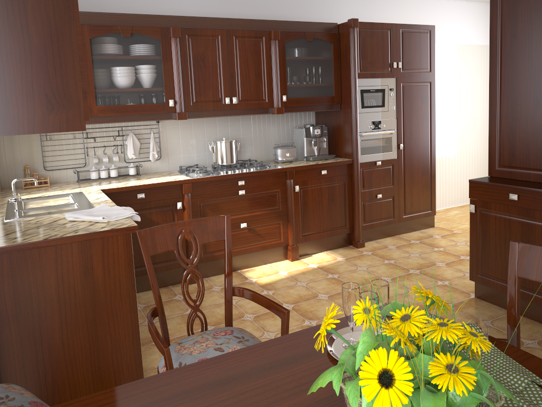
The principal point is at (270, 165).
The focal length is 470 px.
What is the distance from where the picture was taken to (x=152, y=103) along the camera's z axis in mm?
3489

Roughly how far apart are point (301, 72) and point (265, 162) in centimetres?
84

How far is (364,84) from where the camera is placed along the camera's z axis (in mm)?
4245

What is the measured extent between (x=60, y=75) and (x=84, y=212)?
0.69m

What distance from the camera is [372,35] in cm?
423

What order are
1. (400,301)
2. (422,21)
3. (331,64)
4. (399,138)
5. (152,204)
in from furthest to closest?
(422,21), (399,138), (331,64), (152,204), (400,301)

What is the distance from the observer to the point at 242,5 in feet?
13.9

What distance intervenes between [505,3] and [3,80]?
2.73m

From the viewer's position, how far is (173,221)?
353cm

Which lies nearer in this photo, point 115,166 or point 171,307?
point 171,307

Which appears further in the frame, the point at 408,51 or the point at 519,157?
the point at 408,51

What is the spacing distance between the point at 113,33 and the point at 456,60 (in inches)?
158

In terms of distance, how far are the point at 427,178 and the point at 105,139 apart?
3082 mm

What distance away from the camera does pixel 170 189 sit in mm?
3484

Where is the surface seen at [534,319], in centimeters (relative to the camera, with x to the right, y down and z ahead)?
(154, 90, 274)

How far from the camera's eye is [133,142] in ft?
12.5

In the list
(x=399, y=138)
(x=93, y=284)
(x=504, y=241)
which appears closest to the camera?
(x=93, y=284)

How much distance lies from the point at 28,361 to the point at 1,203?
1.23m

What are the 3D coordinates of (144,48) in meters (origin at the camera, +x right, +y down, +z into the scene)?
(-0.92, -0.86, 3.43)

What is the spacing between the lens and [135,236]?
3.39 m

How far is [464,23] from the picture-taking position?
5.56 metres

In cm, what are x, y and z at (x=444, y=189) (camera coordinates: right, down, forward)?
(209, 29, 565)

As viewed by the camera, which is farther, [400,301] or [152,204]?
[152,204]
